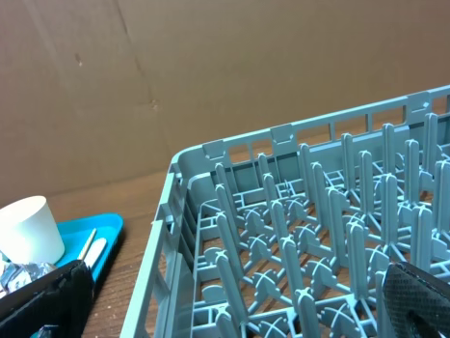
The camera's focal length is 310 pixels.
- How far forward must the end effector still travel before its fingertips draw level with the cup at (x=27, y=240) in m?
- 0.250 m
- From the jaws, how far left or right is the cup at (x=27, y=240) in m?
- Left: 0.275 m
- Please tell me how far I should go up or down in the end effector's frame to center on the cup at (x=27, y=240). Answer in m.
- Down: 0.188 m
